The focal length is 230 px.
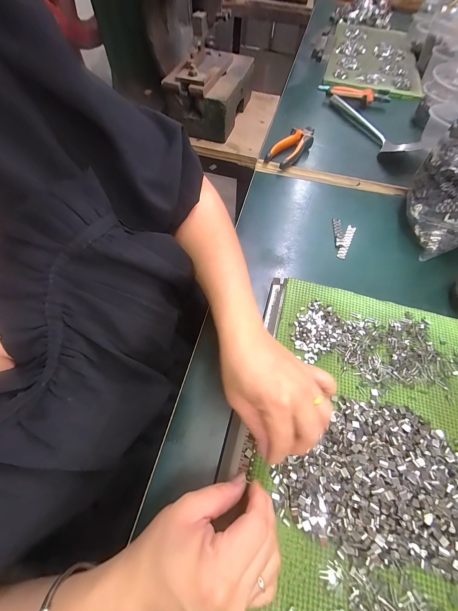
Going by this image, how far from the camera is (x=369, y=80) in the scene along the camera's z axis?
702 mm

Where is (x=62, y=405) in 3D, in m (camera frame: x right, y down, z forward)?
(-0.111, 0.066, 0.155)

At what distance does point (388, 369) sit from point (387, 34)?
1.65 metres

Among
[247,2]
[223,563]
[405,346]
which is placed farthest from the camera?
[247,2]

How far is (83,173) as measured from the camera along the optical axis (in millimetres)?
176

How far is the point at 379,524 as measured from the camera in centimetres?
21.0

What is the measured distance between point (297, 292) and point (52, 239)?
0.28 m

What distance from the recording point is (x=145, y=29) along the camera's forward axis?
450 mm

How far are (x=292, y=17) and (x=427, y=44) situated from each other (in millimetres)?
1073

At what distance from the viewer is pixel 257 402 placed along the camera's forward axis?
188 millimetres

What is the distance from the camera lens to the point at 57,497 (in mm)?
164

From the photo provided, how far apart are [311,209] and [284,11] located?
1.88 meters

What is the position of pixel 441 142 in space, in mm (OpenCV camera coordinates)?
(310, -237, 340)

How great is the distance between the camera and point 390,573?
202 millimetres

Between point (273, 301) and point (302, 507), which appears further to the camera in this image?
point (273, 301)

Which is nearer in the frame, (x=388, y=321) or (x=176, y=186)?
(x=176, y=186)

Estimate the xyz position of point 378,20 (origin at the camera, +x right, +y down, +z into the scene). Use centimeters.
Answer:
(65.9, -126.0, 102.8)

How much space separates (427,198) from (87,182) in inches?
18.37

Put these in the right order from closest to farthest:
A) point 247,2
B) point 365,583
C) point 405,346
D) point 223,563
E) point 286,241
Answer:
1. point 223,563
2. point 365,583
3. point 405,346
4. point 286,241
5. point 247,2

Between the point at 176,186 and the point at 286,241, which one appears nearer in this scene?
the point at 176,186

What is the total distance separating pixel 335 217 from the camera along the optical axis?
0.41 metres

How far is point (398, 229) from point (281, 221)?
0.689ft

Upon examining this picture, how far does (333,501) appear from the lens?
0.697 ft
